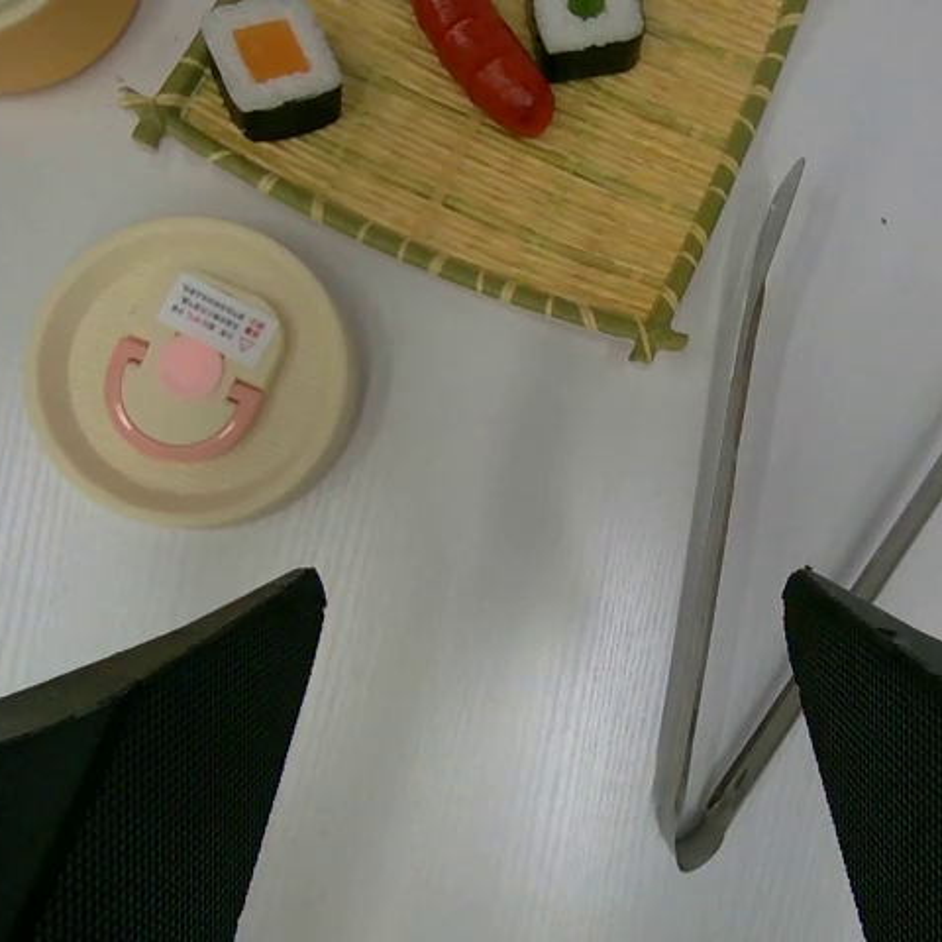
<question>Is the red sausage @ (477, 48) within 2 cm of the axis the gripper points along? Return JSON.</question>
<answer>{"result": false}</answer>
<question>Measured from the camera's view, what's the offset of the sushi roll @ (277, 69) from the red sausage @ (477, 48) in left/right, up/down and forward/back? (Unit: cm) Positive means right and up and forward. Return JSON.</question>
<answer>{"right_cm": -7.0, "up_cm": -1.4, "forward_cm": -1.1}</answer>
